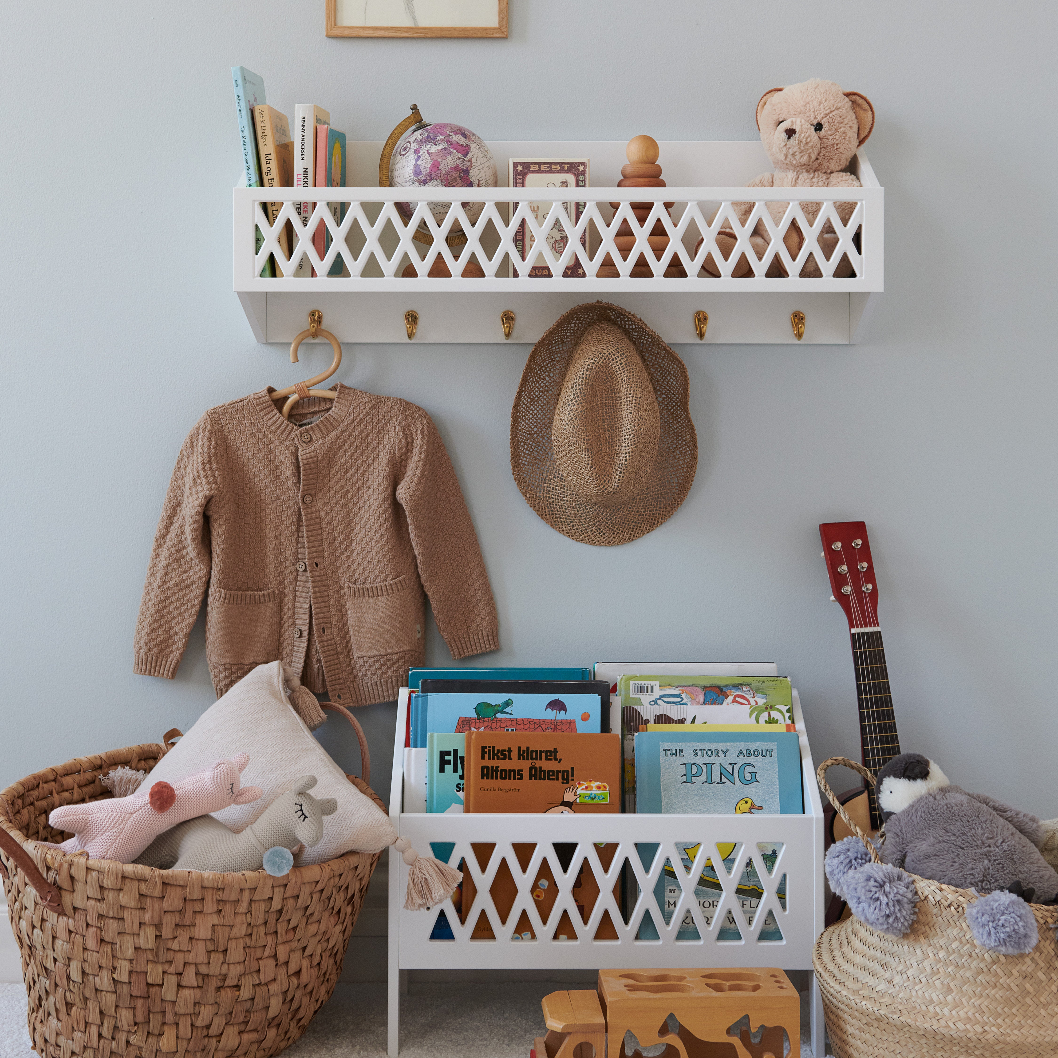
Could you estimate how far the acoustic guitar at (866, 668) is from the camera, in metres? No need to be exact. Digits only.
1.70

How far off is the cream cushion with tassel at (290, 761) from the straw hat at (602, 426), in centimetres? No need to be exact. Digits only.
52

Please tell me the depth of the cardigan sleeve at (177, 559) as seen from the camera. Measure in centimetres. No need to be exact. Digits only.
172

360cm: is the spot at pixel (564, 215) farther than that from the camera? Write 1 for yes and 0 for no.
0

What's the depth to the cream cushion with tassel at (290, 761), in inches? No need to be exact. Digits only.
61

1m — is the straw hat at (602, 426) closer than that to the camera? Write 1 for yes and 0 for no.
0

